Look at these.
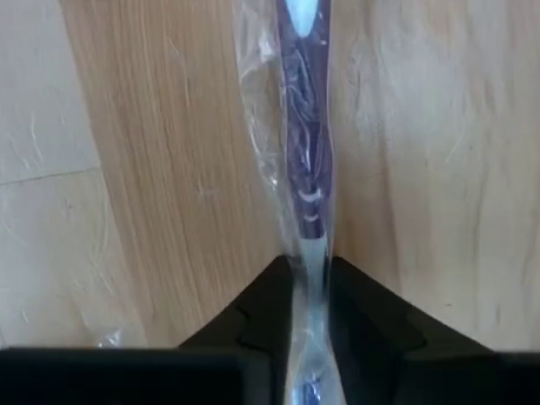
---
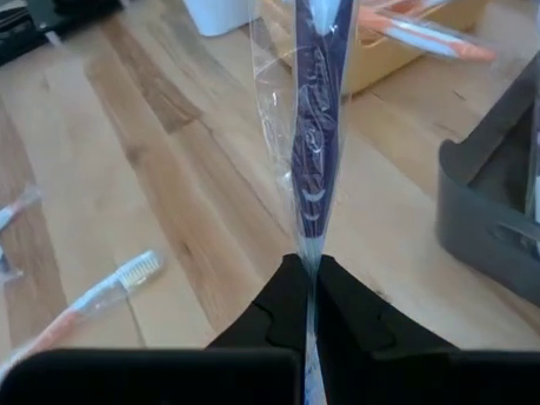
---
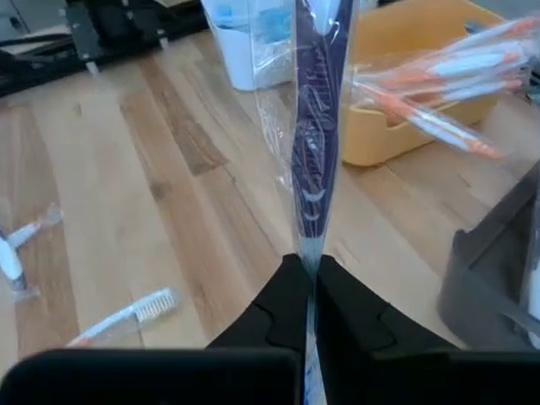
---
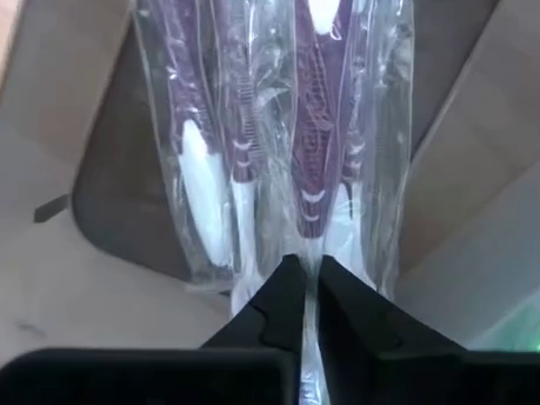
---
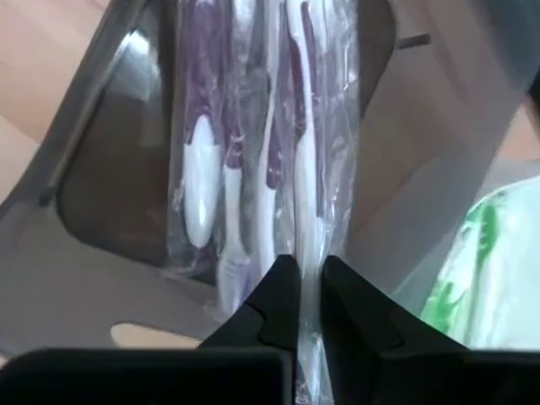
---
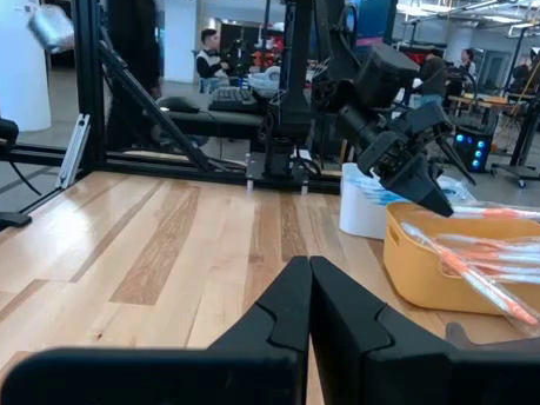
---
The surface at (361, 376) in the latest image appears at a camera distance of 6.0 cm.
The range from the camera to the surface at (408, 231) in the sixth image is 45.5 cm.
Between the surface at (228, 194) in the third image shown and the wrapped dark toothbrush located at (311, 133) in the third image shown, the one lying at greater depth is the surface at (228, 194) in the third image shown.
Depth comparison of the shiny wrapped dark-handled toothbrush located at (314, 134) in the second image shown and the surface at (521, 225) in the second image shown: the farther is the surface at (521, 225) in the second image shown.
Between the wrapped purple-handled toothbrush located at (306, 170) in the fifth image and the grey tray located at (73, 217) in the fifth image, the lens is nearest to the wrapped purple-handled toothbrush.
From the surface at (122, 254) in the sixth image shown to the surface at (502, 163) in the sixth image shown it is 482.2 cm.
